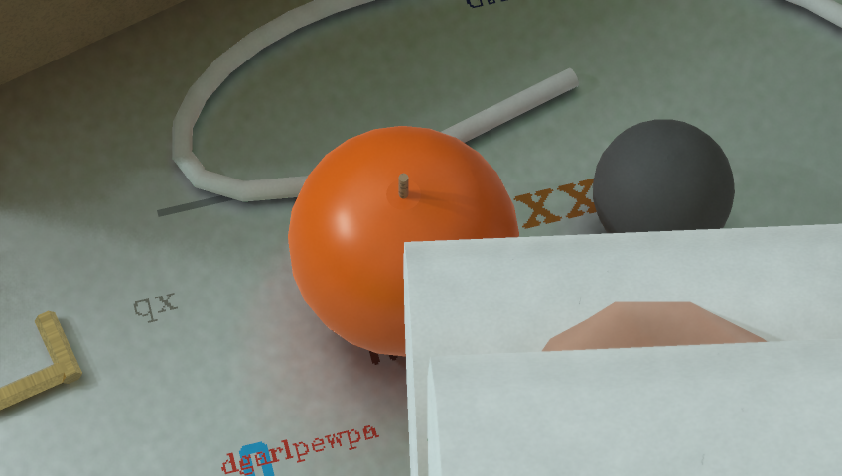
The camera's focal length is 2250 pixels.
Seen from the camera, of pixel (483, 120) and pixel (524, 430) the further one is pixel (483, 120).
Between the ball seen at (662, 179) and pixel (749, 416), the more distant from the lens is the ball seen at (662, 179).
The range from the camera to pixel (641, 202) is six hundred seventeen millimetres.
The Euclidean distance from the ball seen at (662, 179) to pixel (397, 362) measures ninety-one millimetres.
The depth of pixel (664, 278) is four hundred thirty-six millimetres.
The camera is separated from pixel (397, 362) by six hundred thirty-four millimetres.
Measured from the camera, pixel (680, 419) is two hundred eighty-five millimetres away.
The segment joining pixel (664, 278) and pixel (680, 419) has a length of one hundred fifty-two millimetres.
